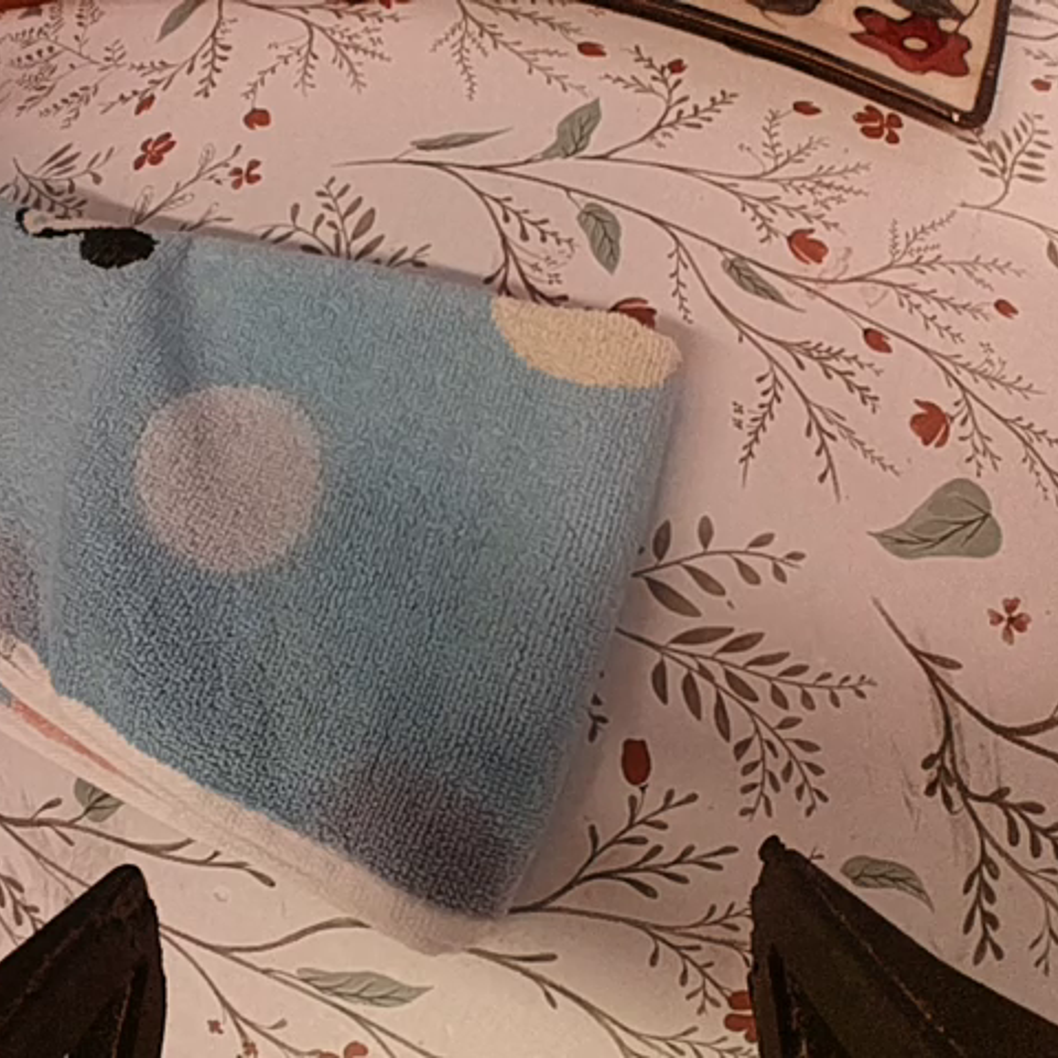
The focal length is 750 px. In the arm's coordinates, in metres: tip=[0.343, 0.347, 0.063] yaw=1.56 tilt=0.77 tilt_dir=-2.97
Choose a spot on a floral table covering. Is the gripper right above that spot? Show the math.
Floral table covering: at (880, 651)
Spot straight below the gripper: (496, 865)
Offset right in the picture: about 0.084 m
Offset up in the picture: about 0.037 m
Picture right, in the arm's axes = (cos(yaw), sin(yaw)) = (cos(1.56), sin(1.56)) = (0.011, 1.000)
Picture up, in the arm's axes = (-sin(yaw), cos(yaw)) = (-1.000, 0.011)
Move = offset right * picture right + offset up * picture up = 0.084 * (0.011, 1.000) + 0.037 * (-1.000, 0.011) = (-0.036, 0.084) m
Goal = tip + move = (0.343, 0.347) + (-0.036, 0.084) = (0.307, 0.431) m
Distance to move = sqrt((-0.036)^2 + 0.084^2) = 0.091 m
Lined up (within 0.02 m)? 0.091 >= 0.02, so no
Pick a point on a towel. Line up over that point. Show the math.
Towel: at (270, 530)
Spot straight below the gripper: (496, 865)
Offset right in the picture: about -0.046 m
Offset up in the picture: about 0.070 m
Picture right, in the arm's axes = (cos(yaw), sin(yaw)) = (cos(1.56), sin(1.56)) = (0.011, 1.000)
Picture up, in the arm's axes = (-sin(yaw), cos(yaw)) = (-1.000, 0.011)
Move = offset right * picture right + offset up * picture up = -0.046 * (0.011, 1.000) + 0.070 * (-1.000, 0.011) = (-0.071, -0.045) m
Goal = tip + move = (0.343, 0.347) + (-0.071, -0.045) = (0.272, 0.302) m
Distance to move = sqrt((-0.071)^2 + (-0.045)^2) = 0.084 m
Lined up before moving (within 0.02 m)? 0.084 >= 0.02, so no
